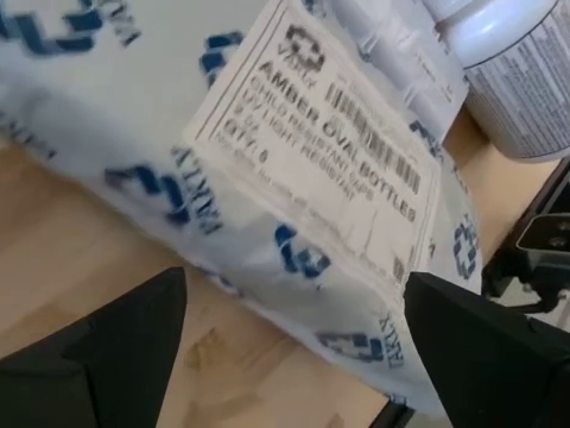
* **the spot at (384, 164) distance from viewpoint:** 14.7 cm
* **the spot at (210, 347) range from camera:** 14.8 cm
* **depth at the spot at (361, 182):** 13.7 cm
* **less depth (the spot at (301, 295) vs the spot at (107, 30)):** the spot at (107, 30)
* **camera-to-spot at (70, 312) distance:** 11.9 cm
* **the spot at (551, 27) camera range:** 19.4 cm
